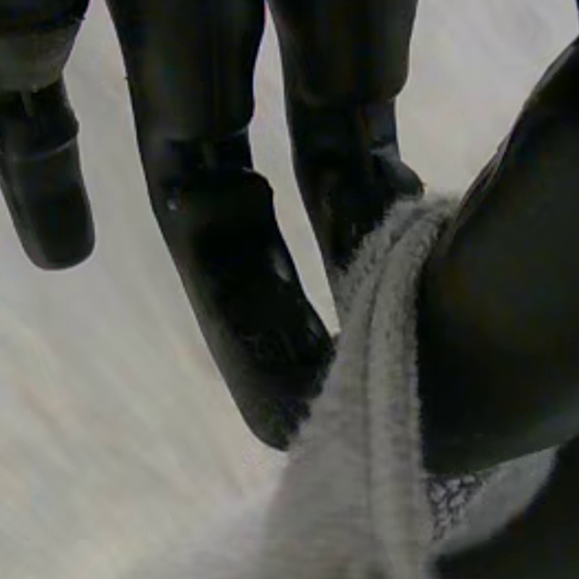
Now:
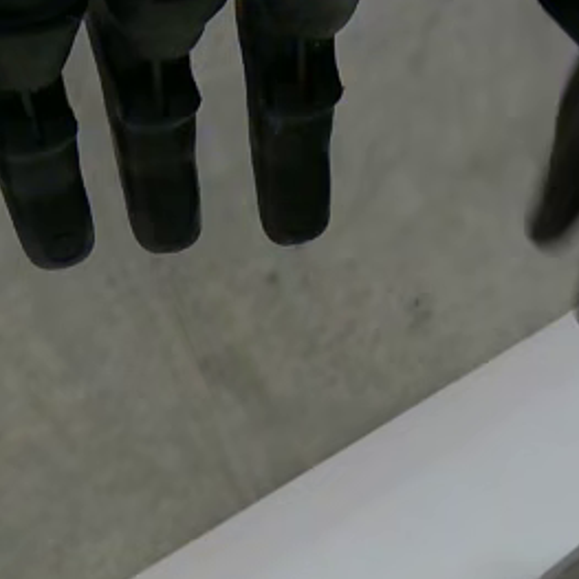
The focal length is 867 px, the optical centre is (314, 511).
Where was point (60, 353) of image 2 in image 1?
[55, 347]
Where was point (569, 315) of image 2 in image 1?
hidden
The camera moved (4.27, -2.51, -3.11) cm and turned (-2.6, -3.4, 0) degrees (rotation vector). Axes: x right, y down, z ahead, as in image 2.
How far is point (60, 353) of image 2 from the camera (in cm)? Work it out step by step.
Same point in image 1: (55, 347)
Lens distortion: small
Without the rotation = (55, 347) rotated by (2.6, 3.4, 0) degrees = (108, 309)
Shift in x = 108 - 60 = 48 px
Pixels from centre = 108 - 314 = -206 px
Depth = (focal length * move right - pixels from centre * move ahead) / shift = (867 * 4.27 - (-206) * (-3.11)) / 48 = (3702.09 - 640.66) / 48 = 3061.43 / 48 = 63.8 cm
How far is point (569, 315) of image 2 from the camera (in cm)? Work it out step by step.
Same point in image 1: hidden, so can't triangulate
Depth ~ 81.3 cm
